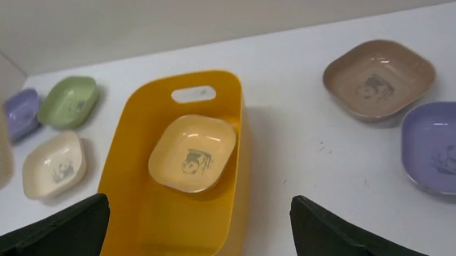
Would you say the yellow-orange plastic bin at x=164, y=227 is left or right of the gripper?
Hmm, left.

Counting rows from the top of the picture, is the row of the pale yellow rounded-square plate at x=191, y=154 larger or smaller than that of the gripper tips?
The row number is smaller for the pale yellow rounded-square plate at x=191, y=154.

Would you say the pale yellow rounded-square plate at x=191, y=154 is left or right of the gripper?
Hmm, left.

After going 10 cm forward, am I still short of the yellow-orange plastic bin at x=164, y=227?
Yes.

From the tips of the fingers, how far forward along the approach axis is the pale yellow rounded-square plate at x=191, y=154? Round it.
Approximately 30 cm.

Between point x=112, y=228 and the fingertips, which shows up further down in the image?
Point x=112, y=228 is further down in the image.

